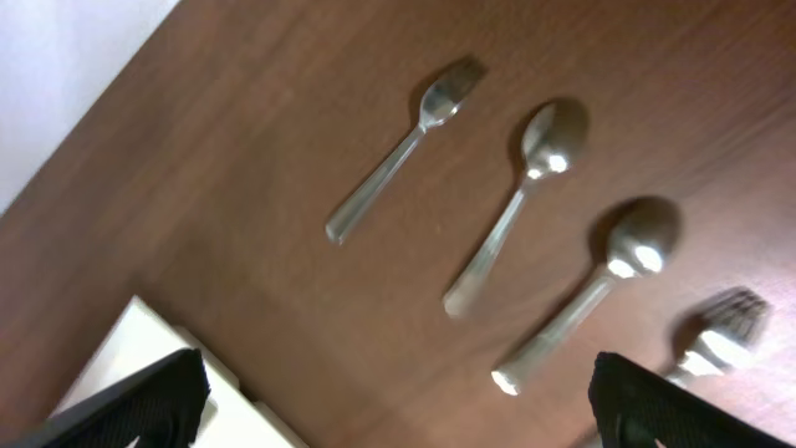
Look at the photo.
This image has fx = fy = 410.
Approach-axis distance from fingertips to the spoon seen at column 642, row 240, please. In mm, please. Approx. 194mm.
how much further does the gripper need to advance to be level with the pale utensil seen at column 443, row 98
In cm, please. Approx. 26.4cm.
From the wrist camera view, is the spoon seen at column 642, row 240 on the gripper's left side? No.
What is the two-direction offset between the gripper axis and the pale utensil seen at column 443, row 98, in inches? Right by 1.5in, up by 1.1in.
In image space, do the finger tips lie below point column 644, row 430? No.
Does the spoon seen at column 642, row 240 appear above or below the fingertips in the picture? Above.
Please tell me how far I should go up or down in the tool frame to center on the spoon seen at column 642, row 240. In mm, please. Down by 64mm.
